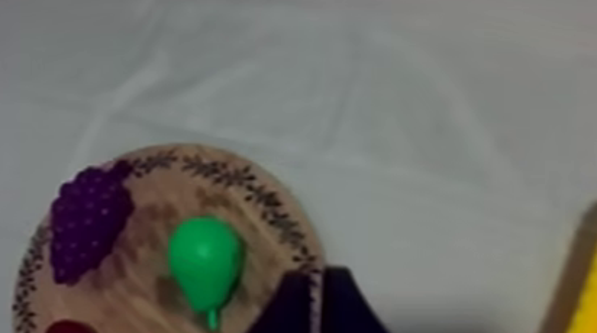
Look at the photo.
### the depth at the pear at pixel column 207, row 261?
43.3 cm

### the depth at the spot at pixel column 157, row 174?
52.9 cm

### the depth at the spot at pixel column 128, row 15?
64.3 cm

### the depth at the spot at pixel column 136, row 48?
61.6 cm

### the depth at the spot at pixel column 257, row 96?
55.9 cm

